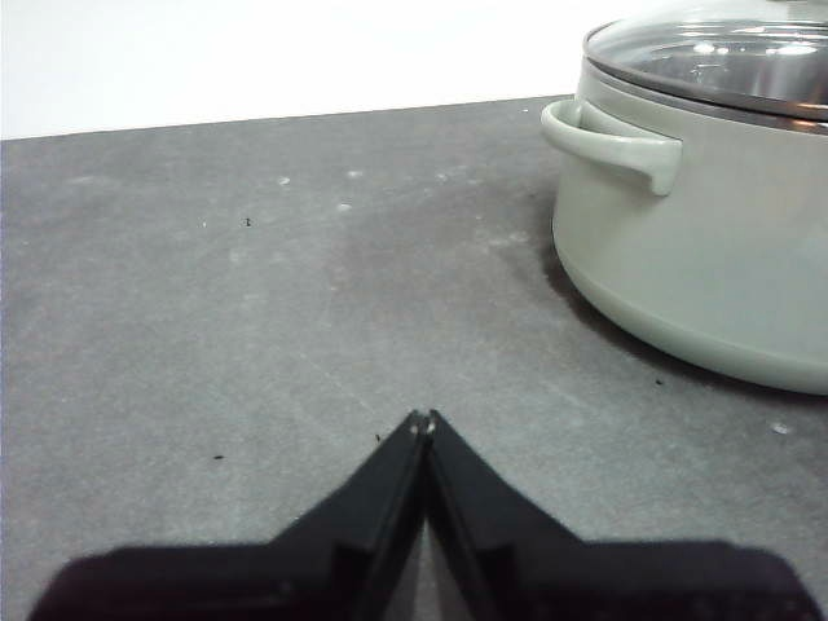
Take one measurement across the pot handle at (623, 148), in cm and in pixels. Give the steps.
Actual span ≈ 6.5 cm
Edges: (542, 115), (677, 171)
Span in pixels = √((677 - 542)² + (171 - 115)²) = 146 px
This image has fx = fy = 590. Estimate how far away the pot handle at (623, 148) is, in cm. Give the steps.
Distance = focal length × actual span / span in pixels = 590 × 6.5 / 146 = 26.3 cm
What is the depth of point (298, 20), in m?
0.654
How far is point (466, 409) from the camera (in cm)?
28.8
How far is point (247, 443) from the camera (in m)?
0.272
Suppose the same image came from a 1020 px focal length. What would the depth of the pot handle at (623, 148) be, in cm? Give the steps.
Distance = focal length × actual span / span in pixels = 1020 × 6.5 / 146 = 45.4 cm
